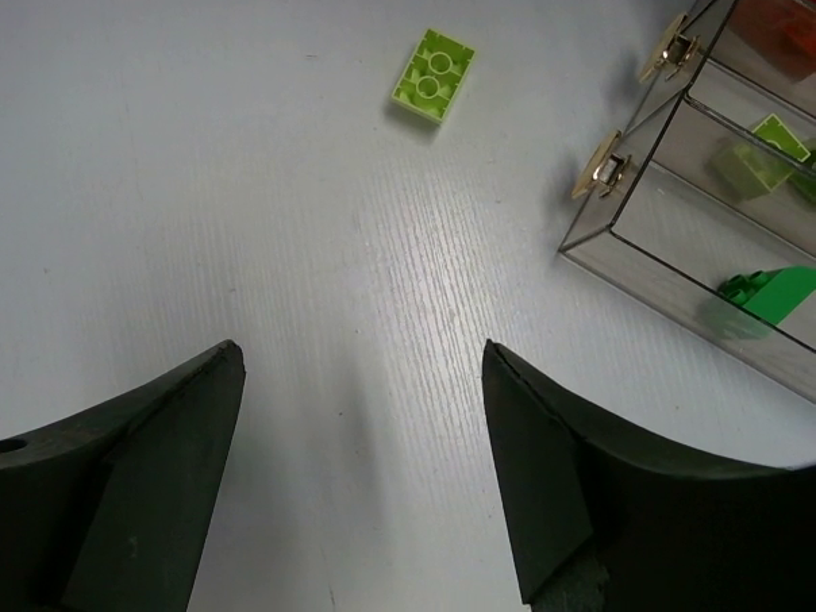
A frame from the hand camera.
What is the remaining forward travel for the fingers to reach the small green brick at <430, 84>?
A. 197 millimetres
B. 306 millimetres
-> A
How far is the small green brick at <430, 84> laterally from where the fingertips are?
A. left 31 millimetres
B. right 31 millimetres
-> B
